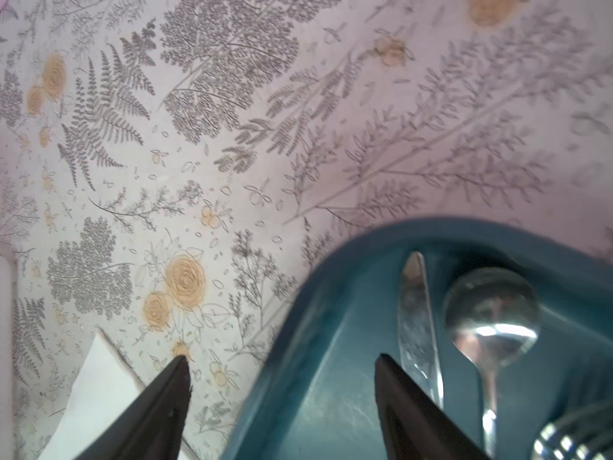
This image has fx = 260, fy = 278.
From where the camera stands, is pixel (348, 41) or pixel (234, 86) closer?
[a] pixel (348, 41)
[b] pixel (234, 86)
a
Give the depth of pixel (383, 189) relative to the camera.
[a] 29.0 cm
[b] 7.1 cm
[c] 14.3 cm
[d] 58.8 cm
c
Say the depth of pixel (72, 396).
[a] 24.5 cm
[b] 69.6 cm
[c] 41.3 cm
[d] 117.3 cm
a
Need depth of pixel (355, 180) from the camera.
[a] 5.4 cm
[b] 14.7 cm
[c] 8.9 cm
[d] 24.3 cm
b
